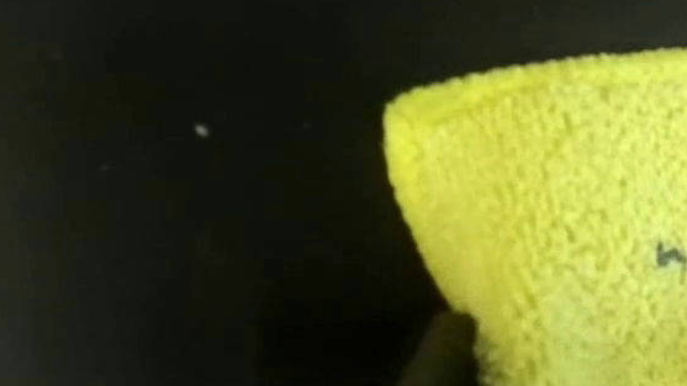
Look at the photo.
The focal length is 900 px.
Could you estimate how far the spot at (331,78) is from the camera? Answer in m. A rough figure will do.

Approximately 0.15 m

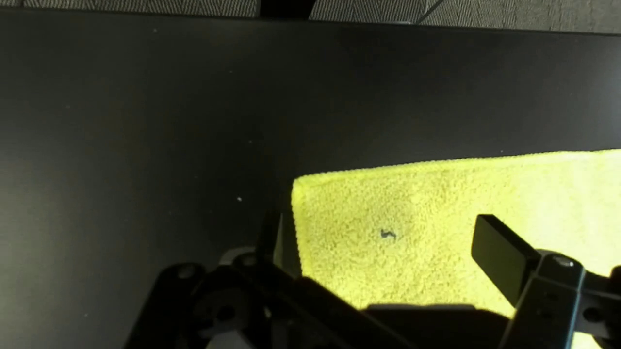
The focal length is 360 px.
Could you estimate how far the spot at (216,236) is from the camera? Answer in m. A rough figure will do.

Approximately 0.17 m

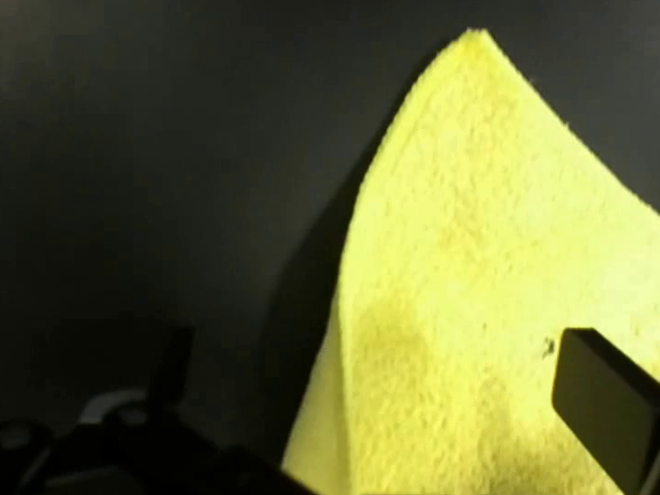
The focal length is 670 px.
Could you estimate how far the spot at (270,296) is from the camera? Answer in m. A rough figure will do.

Approximately 0.18 m

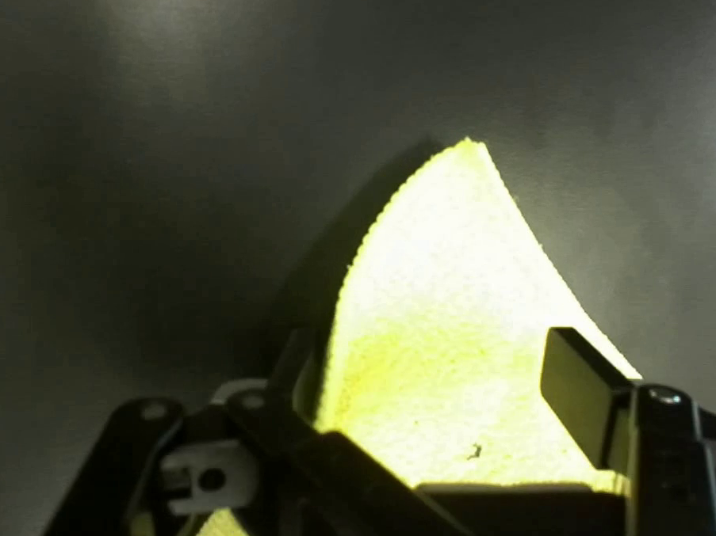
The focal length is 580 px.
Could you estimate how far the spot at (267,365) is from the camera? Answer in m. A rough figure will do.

Approximately 0.16 m

